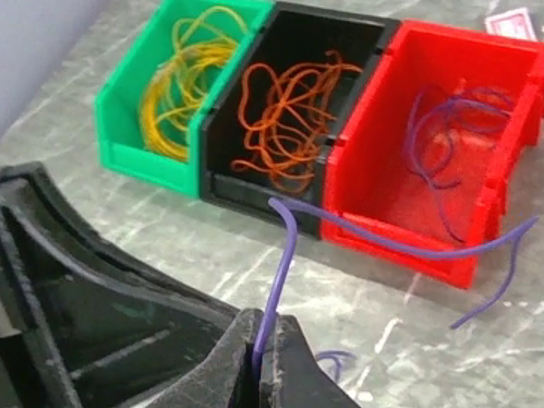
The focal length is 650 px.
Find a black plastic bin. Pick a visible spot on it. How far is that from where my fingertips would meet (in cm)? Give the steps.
Where the fingertips would meet: pixel (269, 330), depth: about 14.9 cm
Black plastic bin: pixel (303, 30), depth: about 56.7 cm
Forward = object depth - fingertip depth = 56.7 - 14.9 = 41.8 cm
Right of the fingertips: about 1.3 cm
Down from the fingertips: about -20.9 cm
Straight-line distance = sqrt(forward^2 + right^2 + down^2) = sqrt(41.8^2 + 1.3^2 + (-20.9)^2) = 46.8 cm
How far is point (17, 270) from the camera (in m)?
0.233
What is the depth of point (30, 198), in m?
0.242
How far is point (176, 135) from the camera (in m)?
0.618
